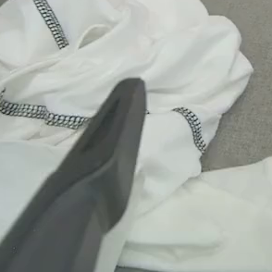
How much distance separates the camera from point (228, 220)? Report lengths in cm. 23.5 centimeters.
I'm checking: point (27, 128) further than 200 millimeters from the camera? Yes.
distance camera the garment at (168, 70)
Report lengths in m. 0.269 meters.
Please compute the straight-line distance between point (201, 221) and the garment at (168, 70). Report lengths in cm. 8.9 centimeters.
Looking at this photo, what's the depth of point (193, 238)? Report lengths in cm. 23.2 centimeters.
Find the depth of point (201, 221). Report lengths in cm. 23.5 centimeters.
